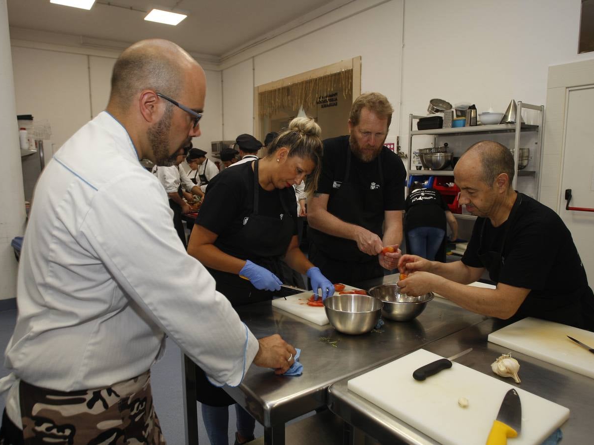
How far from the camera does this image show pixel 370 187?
8.16ft

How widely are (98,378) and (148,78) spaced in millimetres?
762

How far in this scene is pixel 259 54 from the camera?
823cm

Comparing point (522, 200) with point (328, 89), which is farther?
point (328, 89)

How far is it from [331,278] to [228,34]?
22.6 ft

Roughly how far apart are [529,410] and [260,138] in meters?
7.92

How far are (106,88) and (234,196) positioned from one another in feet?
26.1

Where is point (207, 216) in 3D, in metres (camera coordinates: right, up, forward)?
(-0.39, 0.02, 1.80)

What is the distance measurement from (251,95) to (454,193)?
5478 millimetres

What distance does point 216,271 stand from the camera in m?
1.96

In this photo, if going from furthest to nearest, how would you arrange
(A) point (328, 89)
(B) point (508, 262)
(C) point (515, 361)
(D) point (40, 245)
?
1. (A) point (328, 89)
2. (B) point (508, 262)
3. (C) point (515, 361)
4. (D) point (40, 245)

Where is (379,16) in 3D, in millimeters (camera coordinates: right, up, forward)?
(1128, 2810, 5617)

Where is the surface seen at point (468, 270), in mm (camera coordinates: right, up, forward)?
(827, -233, 1996)

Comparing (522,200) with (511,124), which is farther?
(511,124)

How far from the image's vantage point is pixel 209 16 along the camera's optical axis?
270 inches

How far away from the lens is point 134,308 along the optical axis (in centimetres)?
107

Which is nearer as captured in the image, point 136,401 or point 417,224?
point 136,401

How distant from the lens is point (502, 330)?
1549 mm

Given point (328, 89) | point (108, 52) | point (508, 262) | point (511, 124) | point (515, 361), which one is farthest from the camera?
point (108, 52)

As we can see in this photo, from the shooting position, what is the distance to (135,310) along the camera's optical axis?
107cm

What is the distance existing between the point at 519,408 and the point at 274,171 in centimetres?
129

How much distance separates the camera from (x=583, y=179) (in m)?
3.90

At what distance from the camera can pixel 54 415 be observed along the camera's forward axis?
101cm
